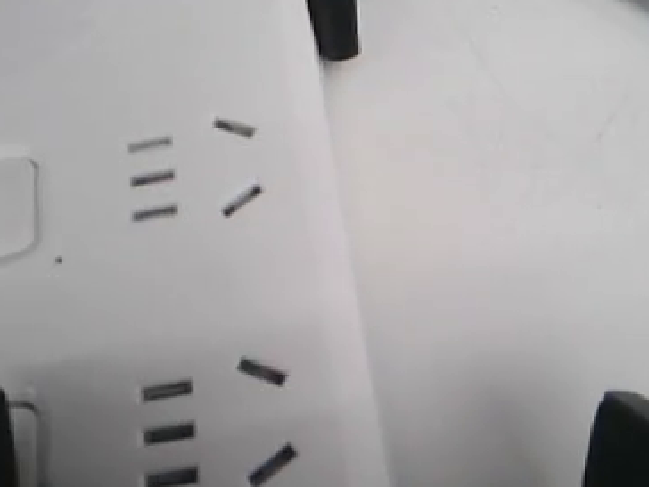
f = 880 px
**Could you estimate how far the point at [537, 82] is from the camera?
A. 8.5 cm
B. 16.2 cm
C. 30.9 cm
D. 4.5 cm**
B.

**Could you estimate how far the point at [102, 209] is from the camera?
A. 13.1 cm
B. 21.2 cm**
A.

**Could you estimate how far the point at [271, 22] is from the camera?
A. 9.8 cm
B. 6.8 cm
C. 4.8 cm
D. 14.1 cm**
D.

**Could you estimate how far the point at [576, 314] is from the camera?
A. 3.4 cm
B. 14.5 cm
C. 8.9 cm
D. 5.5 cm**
B.

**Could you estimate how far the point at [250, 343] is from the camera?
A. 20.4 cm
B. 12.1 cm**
B.

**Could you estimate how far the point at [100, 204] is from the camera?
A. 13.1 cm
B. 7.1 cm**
A.

